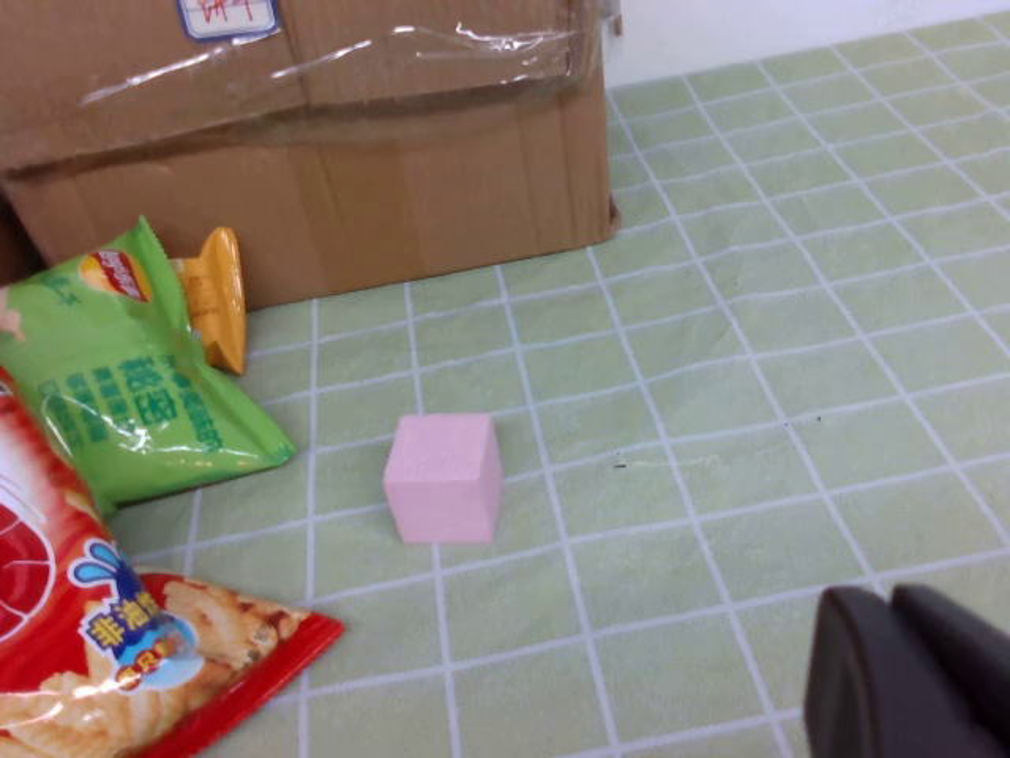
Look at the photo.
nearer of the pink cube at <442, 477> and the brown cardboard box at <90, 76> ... the pink cube
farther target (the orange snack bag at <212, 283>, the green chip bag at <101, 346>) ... the orange snack bag
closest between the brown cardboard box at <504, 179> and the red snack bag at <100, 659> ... the red snack bag
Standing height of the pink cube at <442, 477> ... 4cm
